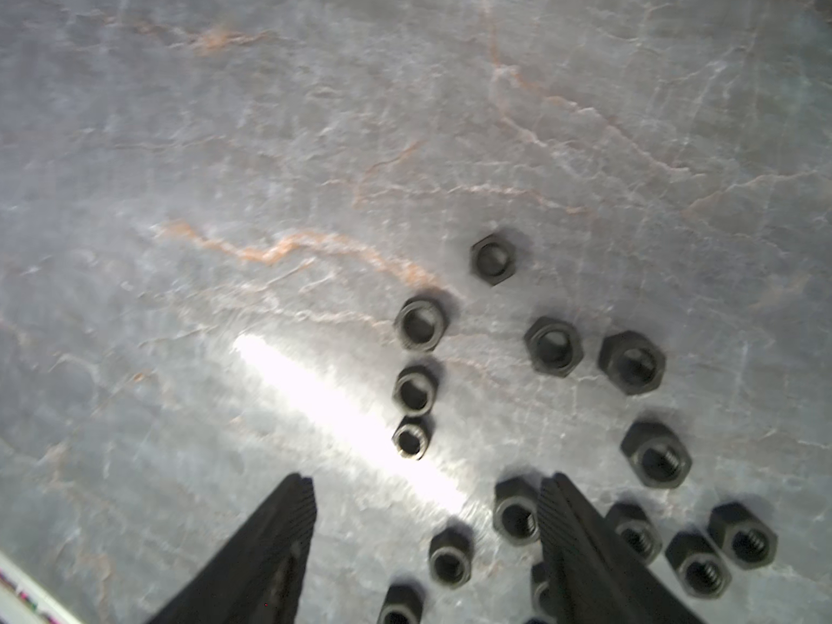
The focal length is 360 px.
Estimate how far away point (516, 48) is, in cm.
17.1
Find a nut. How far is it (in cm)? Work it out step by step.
Pixel: (630, 356)
Edges: (614, 383), (649, 341)
Size in the image = sqrt((649 - 614)^2 + (383 - 341)^2) = 55 px
Physical size: about 2.3 cm
Distance = focal length * physical size / size in the image = 360 * 2.3 / 55 = 15.1 cm
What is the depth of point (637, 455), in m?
0.160
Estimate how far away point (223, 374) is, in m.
0.207
